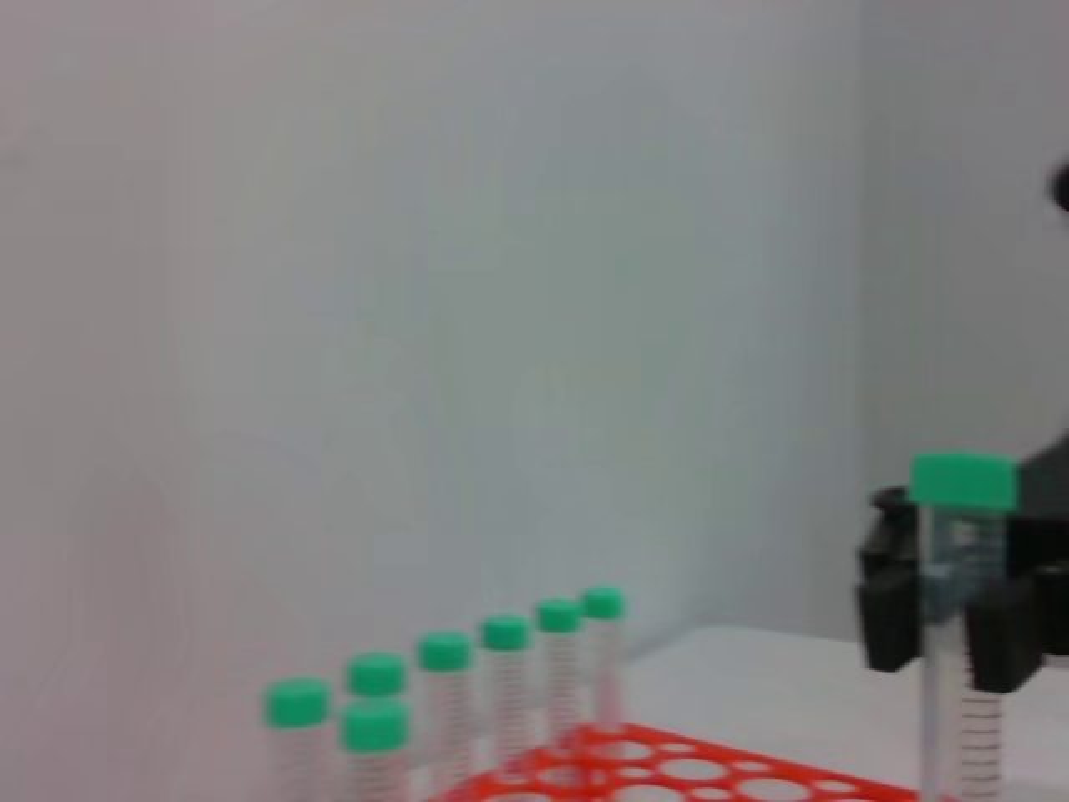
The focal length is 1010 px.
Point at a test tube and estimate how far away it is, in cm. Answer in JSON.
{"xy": [294, 702], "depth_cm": 32.8}
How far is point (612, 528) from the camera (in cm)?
71.6
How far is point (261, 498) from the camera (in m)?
0.47
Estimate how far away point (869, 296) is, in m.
1.13
